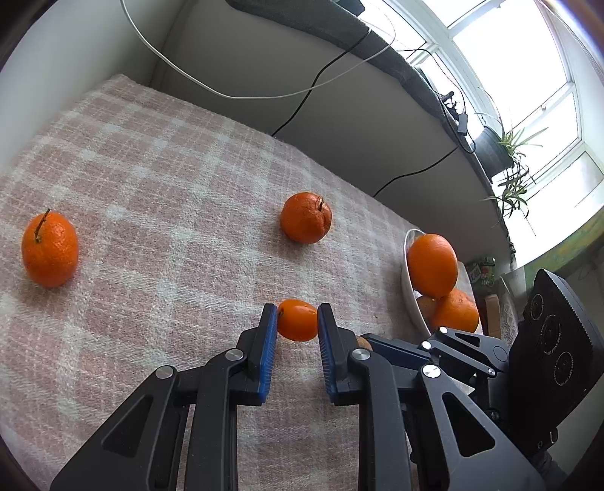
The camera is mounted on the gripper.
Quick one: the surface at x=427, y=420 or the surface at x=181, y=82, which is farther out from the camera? the surface at x=181, y=82
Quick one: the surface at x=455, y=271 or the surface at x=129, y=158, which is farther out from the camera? the surface at x=455, y=271
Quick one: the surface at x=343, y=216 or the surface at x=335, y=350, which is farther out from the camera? the surface at x=343, y=216
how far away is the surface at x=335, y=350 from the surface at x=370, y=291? 14.8 centimetres
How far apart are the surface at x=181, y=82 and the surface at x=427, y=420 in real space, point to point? 45.8 centimetres
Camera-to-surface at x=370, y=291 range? 21.9 centimetres
